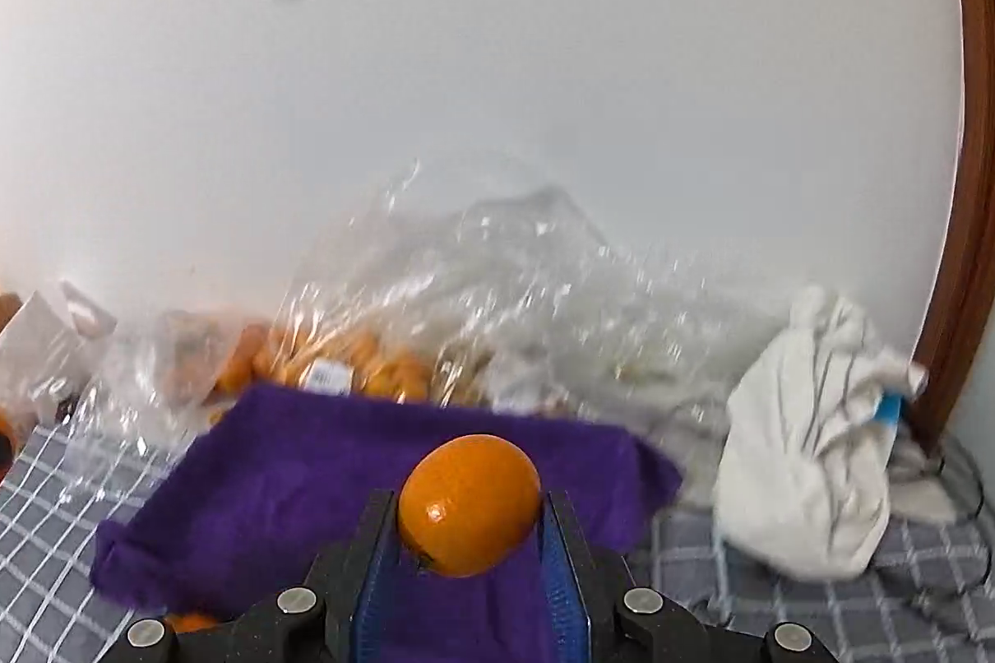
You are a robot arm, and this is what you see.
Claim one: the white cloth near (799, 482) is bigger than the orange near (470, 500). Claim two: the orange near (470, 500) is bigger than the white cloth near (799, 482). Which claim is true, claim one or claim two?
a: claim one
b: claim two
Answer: a
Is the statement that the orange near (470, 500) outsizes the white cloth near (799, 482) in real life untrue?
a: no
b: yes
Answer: b
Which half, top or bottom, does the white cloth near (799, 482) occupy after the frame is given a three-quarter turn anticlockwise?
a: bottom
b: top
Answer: a
